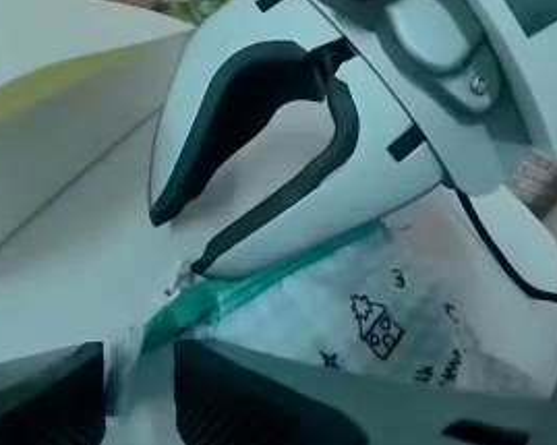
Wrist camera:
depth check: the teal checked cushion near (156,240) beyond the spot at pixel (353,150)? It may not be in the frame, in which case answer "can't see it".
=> can't see it
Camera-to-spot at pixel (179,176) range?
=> 12.1 centimeters
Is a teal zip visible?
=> Yes
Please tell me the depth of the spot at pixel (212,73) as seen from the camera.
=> 10.9 centimeters
